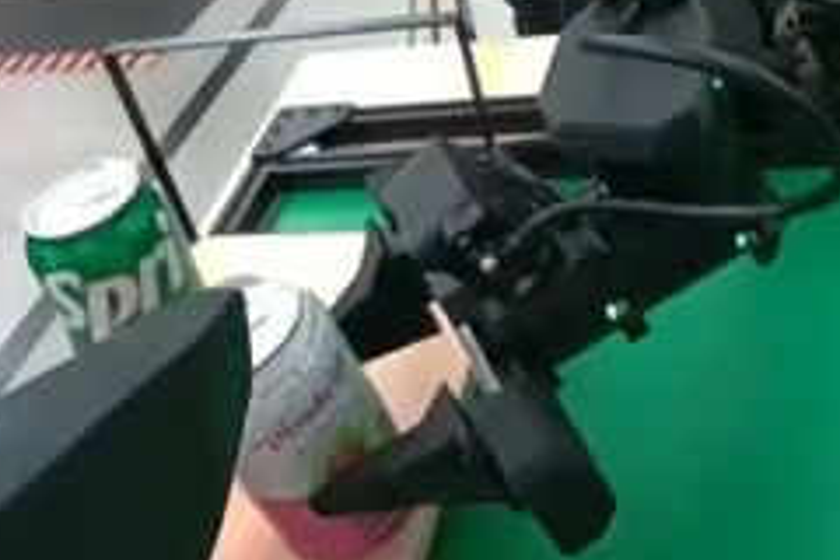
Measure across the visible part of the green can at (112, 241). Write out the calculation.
Real span ~ 6.1 cm
Endpoints: (40, 278), (169, 214)
Span in pixels = sqrt((169 - 40)**2 + (278 - 214)**2) = 144 px
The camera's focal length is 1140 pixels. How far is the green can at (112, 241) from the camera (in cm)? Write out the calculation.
Depth = focal length * real span / span in pixels = 1140 * 6.1 / 144 = 48.3 cm
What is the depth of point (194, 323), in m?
0.096
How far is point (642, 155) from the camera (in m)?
0.384
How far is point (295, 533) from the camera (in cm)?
45.4
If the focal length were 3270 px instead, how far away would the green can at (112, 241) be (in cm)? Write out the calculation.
Depth = focal length * real span / span in pixels = 3270 * 6.1 / 144 = 138.5 cm
